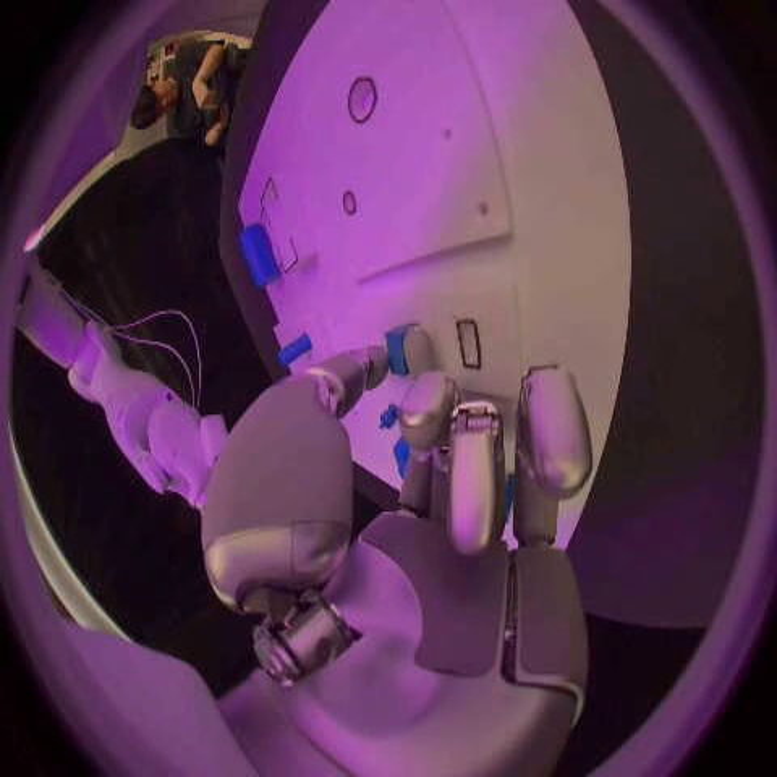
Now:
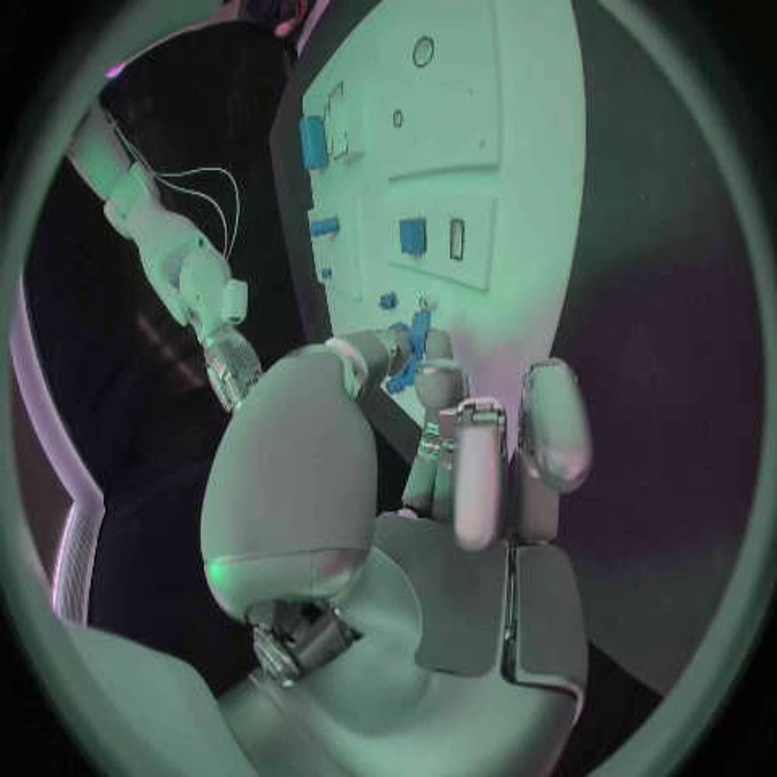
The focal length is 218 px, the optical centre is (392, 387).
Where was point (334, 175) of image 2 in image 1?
[291, 290]
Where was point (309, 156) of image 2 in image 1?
[260, 273]
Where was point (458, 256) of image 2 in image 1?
[475, 364]
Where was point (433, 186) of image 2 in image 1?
[419, 281]
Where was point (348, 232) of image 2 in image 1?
[324, 349]
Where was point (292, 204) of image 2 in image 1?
[257, 322]
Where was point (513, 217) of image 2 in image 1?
[543, 298]
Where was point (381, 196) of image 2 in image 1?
[352, 304]
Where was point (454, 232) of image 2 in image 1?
[463, 335]
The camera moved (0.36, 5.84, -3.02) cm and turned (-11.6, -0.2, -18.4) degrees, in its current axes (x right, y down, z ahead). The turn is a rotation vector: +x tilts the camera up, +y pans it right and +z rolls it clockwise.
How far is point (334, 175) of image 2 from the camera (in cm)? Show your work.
Match in image 1: (291, 290)
Lens distortion: too large to triangulate
Estimated depth: about 23.3 cm
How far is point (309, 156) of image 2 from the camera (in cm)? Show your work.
Match in image 1: (260, 273)
Lens distortion: too large to triangulate
Estimated depth: about 21.2 cm
